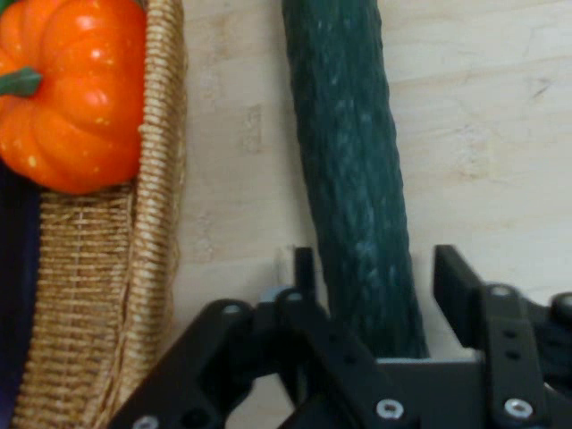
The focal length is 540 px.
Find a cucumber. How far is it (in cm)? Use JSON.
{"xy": [349, 178], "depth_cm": 19.5}
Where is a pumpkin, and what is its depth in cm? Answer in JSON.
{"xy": [77, 99], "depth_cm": 19.8}
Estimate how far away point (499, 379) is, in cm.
10.0
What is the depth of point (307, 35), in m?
0.204
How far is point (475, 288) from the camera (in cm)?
15.3
